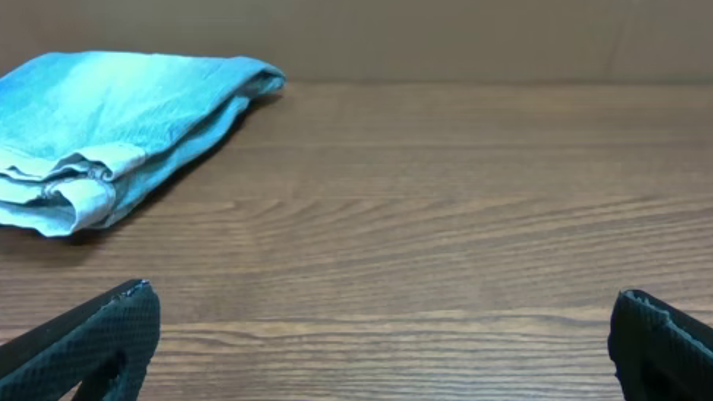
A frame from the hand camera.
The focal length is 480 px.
8.4 inches forward along the gripper axis — would that still leave it short of the denim at [79, 129]?
(a) Yes
(b) No
Answer:
a
Work out how far left or right the denim at [79, 129] is from the claw.
(a) 10.8 inches to the right
(b) 10.8 inches to the left
Answer:
b
